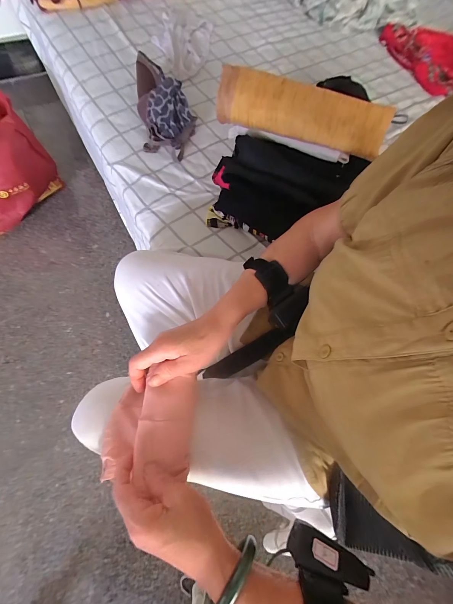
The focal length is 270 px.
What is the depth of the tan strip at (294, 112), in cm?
45.8
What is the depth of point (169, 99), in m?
0.565
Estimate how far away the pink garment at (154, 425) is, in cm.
31.2
